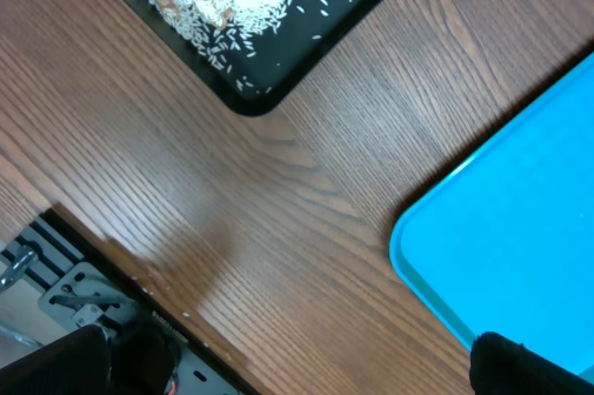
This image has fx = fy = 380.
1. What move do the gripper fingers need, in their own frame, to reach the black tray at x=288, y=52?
Left 0.3 cm, up 5.4 cm and forward 25.7 cm.
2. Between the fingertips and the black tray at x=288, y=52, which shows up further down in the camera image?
The fingertips.
